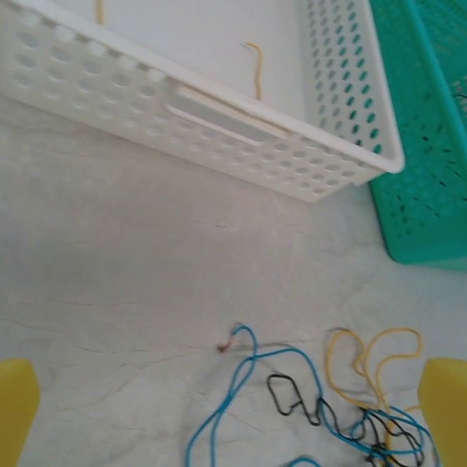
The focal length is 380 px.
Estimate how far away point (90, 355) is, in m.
0.19
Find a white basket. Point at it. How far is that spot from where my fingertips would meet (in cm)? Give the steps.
Where the fingertips would meet: pixel (228, 379), depth ≈ 9.3 cm
White basket: pixel (320, 135), depth ≈ 21.8 cm
Ahead = object depth - fingertip depth = 21.8 - 9.3 = 12.5 cm
Right of the fingertips ≈ 5.4 cm
Down from the fingertips ≈ -9.2 cm
Straight-line distance = sqrt(ahead^2 + right^2 + down^2) = sqrt(12.5^2 + 5.4^2 + (-9.2)^2) = 16.4 cm
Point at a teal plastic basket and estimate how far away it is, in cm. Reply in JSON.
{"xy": [462, 206], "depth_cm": 26.8}
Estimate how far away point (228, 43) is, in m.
0.34
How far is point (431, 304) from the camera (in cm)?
35.4
